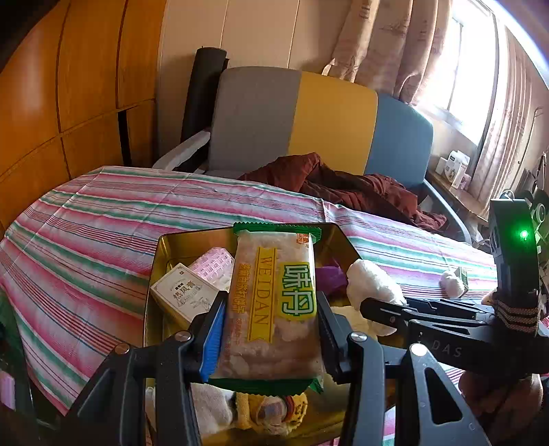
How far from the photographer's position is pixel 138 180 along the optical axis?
47.1 centimetres

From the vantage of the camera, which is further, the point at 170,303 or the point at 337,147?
the point at 337,147

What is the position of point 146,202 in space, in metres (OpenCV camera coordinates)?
(-0.272, -0.084, 0.405)

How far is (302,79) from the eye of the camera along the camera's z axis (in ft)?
2.427

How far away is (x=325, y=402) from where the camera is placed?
0.178 metres

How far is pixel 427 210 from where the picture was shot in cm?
118.3

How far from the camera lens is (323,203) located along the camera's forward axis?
1.535 ft

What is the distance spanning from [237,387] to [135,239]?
13.24 inches

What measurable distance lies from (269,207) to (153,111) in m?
1.173

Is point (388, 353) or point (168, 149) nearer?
point (388, 353)

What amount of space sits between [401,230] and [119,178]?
77.5 cm

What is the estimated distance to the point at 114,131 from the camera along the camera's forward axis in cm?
73.6

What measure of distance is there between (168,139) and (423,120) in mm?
1519

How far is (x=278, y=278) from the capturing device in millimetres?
112

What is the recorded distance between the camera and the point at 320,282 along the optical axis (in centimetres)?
27.1

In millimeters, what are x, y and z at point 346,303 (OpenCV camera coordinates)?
(110, 90, 278)

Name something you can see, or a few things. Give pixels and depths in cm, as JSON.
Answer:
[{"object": "gold tin box", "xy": [165, 247], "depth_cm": 27.4}, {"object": "white carton", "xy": [185, 295], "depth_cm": 20.5}, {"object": "green-edged snack packet", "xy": [275, 302], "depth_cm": 10.3}, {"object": "dark red garment", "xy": [350, 189], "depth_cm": 58.1}]

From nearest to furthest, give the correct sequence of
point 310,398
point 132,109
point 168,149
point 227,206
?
1. point 310,398
2. point 227,206
3. point 132,109
4. point 168,149
